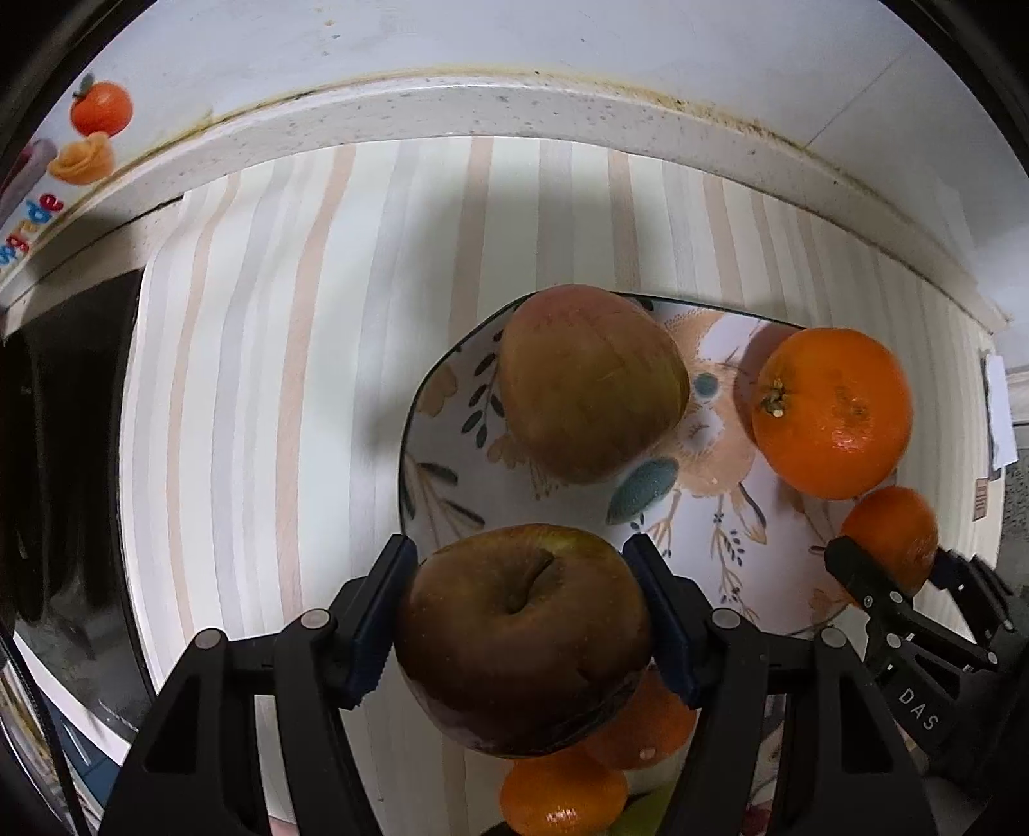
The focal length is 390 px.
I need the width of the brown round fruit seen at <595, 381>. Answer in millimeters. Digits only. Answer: 57
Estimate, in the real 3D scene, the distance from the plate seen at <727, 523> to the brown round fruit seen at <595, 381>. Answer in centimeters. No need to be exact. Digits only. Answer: 12
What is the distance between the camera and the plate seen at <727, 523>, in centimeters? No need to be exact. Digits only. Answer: 17
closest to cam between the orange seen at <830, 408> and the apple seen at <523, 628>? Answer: apple
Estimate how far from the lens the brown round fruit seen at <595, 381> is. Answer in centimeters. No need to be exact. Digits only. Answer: 11
